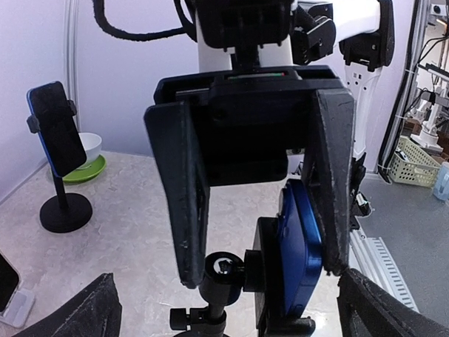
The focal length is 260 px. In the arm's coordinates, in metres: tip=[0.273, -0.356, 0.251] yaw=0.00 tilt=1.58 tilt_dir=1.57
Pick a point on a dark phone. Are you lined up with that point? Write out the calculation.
Dark phone: pixel (47, 100)
Where the gripper would land if lowered vertically: below the image
Gap right in the image ≈ -0.272 m
Gap up in the image ≈ 0.276 m
Image right, in the arm's axes = (cos(yaw), sin(yaw)) = (cos(0.00), sin(0.00)) = (1.000, 0.000)
Image up, in the arm's axes = (-sin(yaw), cos(yaw)) = (0.000, 1.000)
Move = gap right * image right + gap up * image up = -0.272 * (1.000, 0.000) + 0.276 * (0.000, 1.000) = (-0.272, 0.276) m
New position = tip + move = (0.273, -0.356) + (-0.272, 0.276) = (0.001, -0.080) m
Distance to move = sqrt((-0.272)^2 + 0.276^2) = 0.388 m
Lined up (within 0.02 m)? 0.388 >= 0.02, so no
